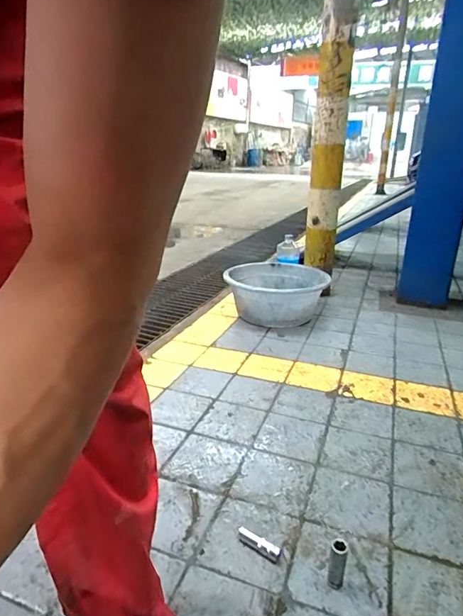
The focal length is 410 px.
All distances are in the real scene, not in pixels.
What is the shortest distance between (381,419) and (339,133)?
4.011 ft

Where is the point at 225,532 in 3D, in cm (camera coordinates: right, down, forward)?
(-1.0, 40.1, 72.8)

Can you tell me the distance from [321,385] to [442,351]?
494mm

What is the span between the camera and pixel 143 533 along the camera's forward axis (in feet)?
1.570

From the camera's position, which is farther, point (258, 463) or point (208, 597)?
point (258, 463)

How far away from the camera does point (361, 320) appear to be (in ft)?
5.770

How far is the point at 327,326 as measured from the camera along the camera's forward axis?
170.5 cm

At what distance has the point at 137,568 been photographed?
0.476 meters

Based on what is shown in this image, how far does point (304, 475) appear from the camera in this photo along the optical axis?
861mm

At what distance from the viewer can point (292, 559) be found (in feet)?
2.237

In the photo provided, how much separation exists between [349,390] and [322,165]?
3.677ft

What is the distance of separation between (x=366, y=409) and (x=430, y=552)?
0.416 m

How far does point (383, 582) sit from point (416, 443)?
388 mm

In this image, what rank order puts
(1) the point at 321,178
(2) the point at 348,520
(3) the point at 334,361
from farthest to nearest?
(1) the point at 321,178 > (3) the point at 334,361 > (2) the point at 348,520

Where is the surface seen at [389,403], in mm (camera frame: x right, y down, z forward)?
(435, 264, 1124)

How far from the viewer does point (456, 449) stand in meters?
0.944

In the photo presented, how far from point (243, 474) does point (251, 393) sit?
12.63 inches

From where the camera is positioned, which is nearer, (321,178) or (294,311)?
(294,311)

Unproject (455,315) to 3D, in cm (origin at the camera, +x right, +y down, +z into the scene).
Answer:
(101.6, 3.3, 185.2)

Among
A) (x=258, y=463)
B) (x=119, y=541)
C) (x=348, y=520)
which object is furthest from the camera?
(x=258, y=463)

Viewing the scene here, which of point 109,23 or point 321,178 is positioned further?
point 321,178

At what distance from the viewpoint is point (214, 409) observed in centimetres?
109.2

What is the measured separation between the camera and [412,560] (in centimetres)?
67.6
